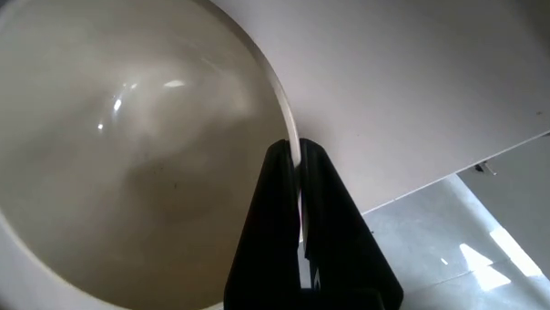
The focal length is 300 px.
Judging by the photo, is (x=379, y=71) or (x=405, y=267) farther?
(x=405, y=267)

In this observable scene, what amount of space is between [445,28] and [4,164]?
0.262 metres

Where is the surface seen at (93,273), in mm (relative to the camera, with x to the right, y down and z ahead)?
(-96, 63, 156)

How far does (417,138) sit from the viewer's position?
0.613 ft

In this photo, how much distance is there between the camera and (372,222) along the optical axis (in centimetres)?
56.4

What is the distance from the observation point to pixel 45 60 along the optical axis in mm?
152

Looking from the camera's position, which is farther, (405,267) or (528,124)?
(405,267)

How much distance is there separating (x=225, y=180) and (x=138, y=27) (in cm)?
9.8

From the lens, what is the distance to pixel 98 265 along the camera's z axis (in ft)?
0.525

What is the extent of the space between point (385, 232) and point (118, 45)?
530mm

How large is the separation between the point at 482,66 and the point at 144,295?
0.760 feet

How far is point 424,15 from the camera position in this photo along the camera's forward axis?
0.616ft

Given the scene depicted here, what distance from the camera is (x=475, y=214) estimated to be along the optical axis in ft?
1.689

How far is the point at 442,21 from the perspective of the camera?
0.186 meters

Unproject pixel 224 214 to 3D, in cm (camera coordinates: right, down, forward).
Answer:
(-3.2, 3.7, 18.5)

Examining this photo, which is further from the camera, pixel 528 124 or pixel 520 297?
pixel 520 297

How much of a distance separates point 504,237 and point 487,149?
0.442m

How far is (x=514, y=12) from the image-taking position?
0.170m

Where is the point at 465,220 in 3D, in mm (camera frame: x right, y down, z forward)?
(332, 113, 518)

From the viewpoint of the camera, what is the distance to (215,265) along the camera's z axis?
16.6 cm
